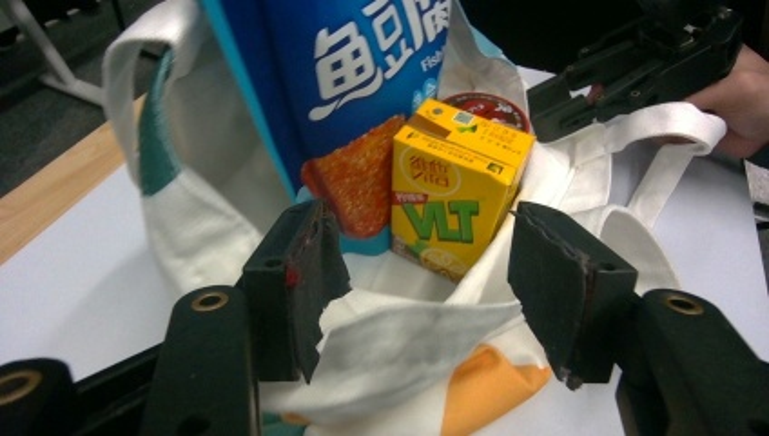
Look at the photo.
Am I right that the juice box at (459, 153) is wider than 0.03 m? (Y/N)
Y

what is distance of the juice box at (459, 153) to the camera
approximately 195 mm

